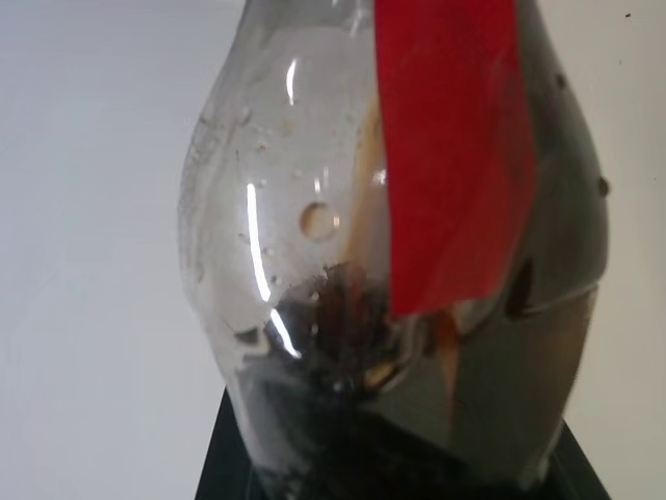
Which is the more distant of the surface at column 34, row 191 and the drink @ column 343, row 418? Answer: The surface at column 34, row 191, by depth.
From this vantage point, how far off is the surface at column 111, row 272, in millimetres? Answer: Maybe 311 mm.
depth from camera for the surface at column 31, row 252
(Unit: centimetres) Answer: Approximately 31.2 cm.
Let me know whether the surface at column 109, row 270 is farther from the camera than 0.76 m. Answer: nope
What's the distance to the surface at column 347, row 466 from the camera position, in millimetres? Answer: 61 mm, roughly.
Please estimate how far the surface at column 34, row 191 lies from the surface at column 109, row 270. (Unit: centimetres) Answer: Somewhere around 8.7 cm.
